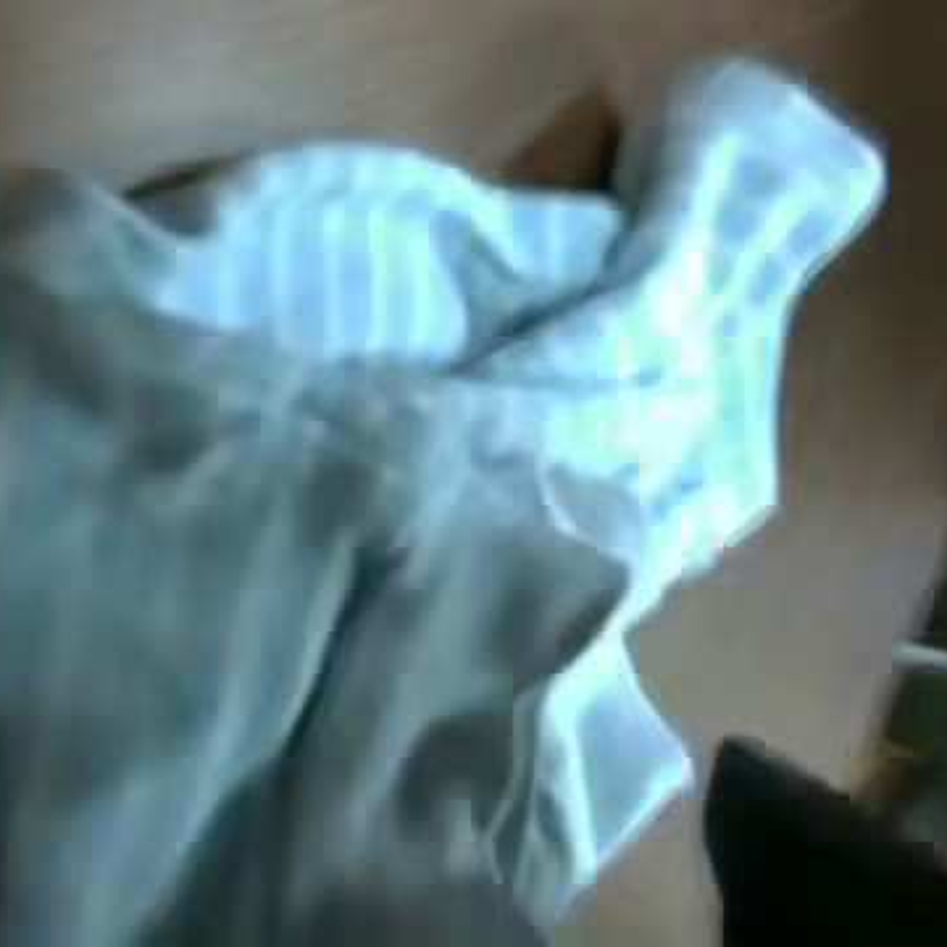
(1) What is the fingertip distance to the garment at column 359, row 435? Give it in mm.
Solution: The gap is 41 millimetres.
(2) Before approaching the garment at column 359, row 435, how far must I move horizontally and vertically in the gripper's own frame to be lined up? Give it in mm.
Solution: Shift 2 millimetres to the right and 29 millimetres up.
